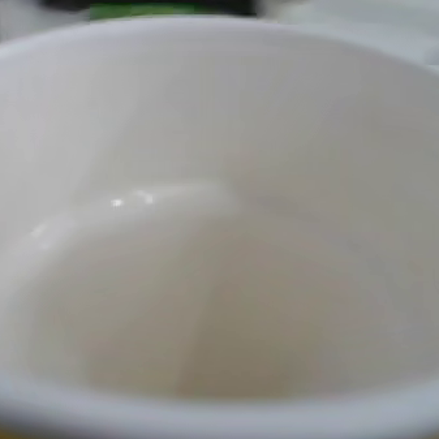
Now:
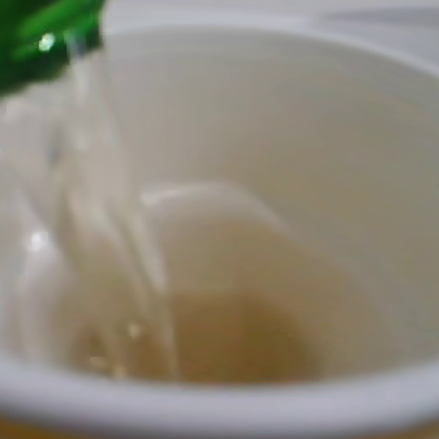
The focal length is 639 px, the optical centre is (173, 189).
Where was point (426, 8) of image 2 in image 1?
out of view
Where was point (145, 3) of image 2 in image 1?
[380, 11]
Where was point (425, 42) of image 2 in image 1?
out of view
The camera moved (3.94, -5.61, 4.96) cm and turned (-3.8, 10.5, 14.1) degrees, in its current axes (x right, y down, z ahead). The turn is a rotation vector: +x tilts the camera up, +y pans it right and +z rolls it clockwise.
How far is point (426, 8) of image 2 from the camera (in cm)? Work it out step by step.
Same point in image 1: out of view, so can't triangulate
Depth by eye ≈ 36.1 cm
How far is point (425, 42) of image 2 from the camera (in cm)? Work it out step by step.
Same point in image 1: out of view, so can't triangulate
Depth by eye ≈ 33.0 cm
